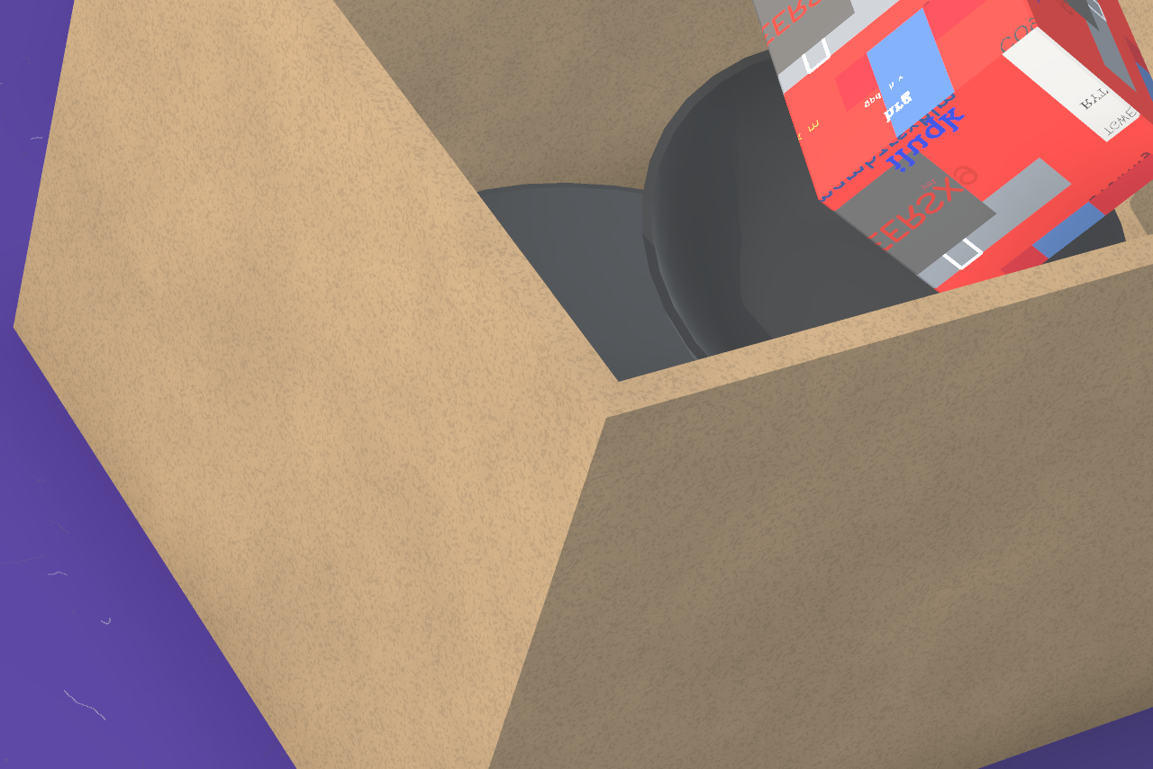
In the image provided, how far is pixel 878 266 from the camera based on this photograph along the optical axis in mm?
1216

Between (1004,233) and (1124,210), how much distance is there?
0.291 m

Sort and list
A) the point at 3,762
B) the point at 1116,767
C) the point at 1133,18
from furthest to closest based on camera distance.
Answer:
the point at 1133,18, the point at 1116,767, the point at 3,762

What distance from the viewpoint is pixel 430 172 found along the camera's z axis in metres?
1.031

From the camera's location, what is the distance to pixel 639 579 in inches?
41.20

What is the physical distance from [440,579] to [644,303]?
0.767 ft

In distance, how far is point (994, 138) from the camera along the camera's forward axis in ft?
3.563

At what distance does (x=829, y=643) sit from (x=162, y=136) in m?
0.234

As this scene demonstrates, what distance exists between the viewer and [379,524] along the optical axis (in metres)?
1.095

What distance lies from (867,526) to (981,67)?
0.125 metres

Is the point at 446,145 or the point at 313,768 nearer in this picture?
the point at 313,768

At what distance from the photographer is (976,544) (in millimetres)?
1130

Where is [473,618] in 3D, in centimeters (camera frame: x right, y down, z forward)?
(-2.7, 6.0, 106.3)

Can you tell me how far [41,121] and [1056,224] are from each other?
15.06 inches

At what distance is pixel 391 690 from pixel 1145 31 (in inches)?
15.71

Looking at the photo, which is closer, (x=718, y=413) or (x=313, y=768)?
(x=718, y=413)

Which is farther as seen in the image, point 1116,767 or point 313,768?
point 1116,767

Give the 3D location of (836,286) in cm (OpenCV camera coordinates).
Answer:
(7.6, -2.9, 120.9)

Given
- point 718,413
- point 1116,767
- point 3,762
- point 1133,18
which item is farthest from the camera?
point 1133,18

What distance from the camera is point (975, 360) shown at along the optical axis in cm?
105.8

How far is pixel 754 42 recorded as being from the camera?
135.4cm

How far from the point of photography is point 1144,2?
1359 mm

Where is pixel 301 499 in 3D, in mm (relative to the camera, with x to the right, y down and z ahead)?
(-76, 32, 1131)
